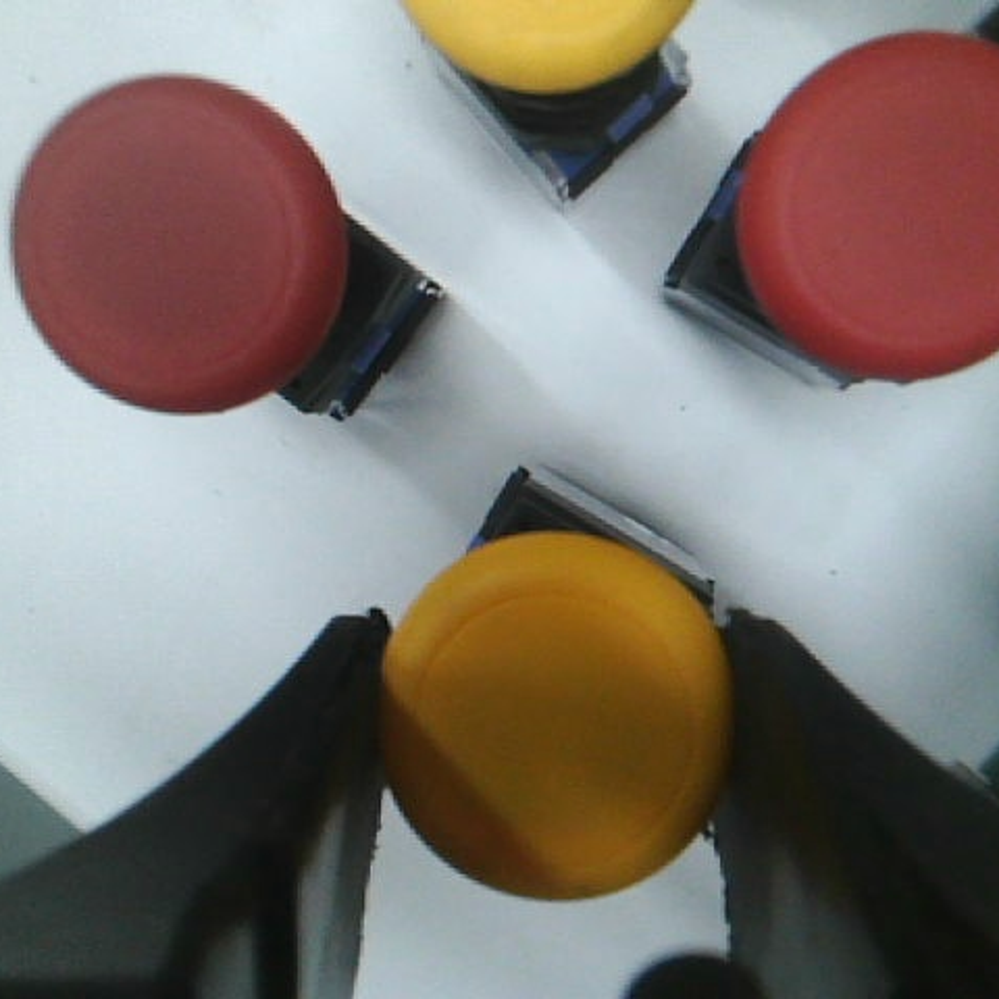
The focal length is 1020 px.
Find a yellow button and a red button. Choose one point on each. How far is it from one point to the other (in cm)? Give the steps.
Yellow button: pixel (558, 706), depth ≈ 11.0 cm
Red button: pixel (180, 238), depth ≈ 11.7 cm
Offset in the image plane ≈ 6.7 cm
Depth offset = 11.7 − 11.0 = 0.7 cm
Distance = √(offset in the image plane² + depth offset²) = √(6.7² + 0.7²) = 6.7 cm
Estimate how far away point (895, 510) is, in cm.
19.2
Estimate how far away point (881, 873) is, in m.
0.08
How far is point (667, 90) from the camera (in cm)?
16.6
